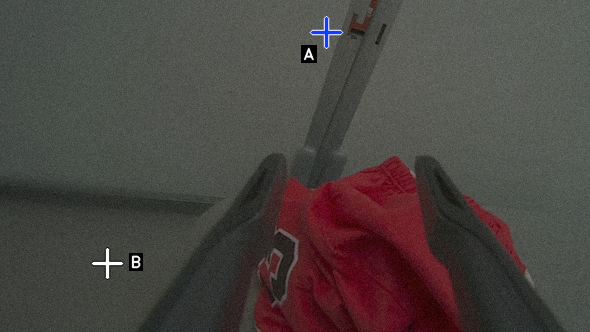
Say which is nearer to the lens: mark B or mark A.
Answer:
mark A
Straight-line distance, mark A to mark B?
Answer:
roughly 55.5 centimeters
